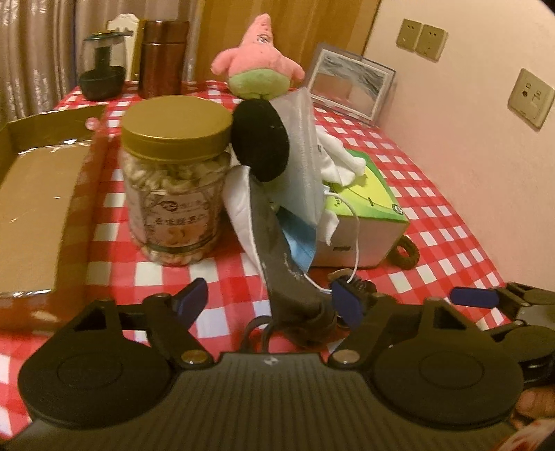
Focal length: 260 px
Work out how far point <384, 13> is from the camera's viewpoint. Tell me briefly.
The depth is 54.1 centimetres.
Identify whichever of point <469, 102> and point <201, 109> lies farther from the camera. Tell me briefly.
I think point <469, 102>.
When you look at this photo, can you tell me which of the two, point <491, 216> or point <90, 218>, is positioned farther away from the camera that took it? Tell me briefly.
Looks like point <491, 216>.
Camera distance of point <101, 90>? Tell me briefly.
That's 45.0 centimetres.
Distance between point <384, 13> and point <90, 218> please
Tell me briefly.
Approximately 88.6 centimetres.
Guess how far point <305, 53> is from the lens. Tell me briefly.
65.3 centimetres or so.
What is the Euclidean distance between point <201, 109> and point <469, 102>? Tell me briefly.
~51.6 centimetres
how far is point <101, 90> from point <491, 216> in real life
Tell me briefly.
It comes to 86.4 centimetres.
